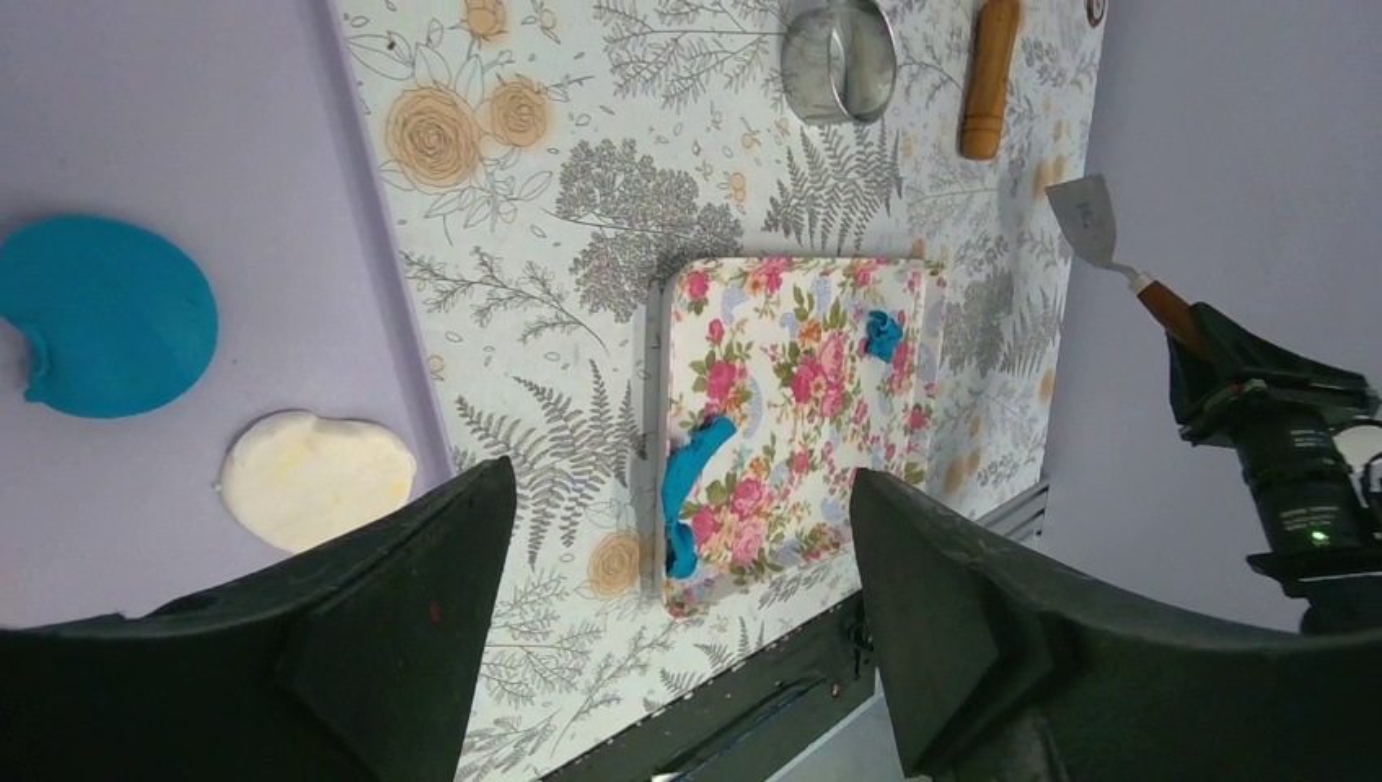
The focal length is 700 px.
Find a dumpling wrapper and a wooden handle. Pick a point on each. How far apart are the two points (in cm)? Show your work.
Dumpling wrapper: pixel (318, 473), depth ~ 26.9 cm
Wooden handle: pixel (1167, 308), depth ~ 57.2 cm
Gap in the image plane ~ 54.5 cm
Depth gap = 57.2 - 26.9 = 30.3 cm
Total distance = sqrt(gap in the image plane**2 + depth gap**2) = sqrt(54.5**2 + 30.3**2) = 62.4 cm
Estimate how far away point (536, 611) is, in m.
0.364
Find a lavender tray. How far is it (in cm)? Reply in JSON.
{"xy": [180, 118], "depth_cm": 22.3}
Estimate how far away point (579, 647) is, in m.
0.389
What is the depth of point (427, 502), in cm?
11.6
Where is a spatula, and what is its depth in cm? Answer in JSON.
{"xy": [1081, 204], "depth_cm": 60.7}
